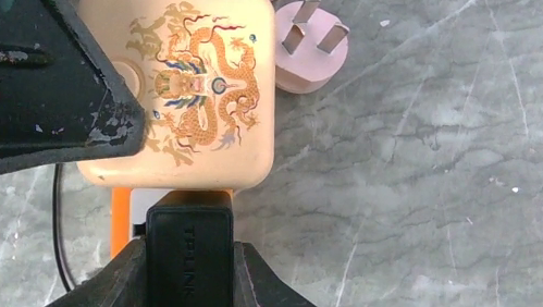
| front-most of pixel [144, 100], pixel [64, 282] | pixel [144, 100] |
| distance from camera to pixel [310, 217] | 0.22m |
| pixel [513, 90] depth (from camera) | 0.23m |
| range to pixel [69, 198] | 0.22m |
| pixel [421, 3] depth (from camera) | 0.23m |
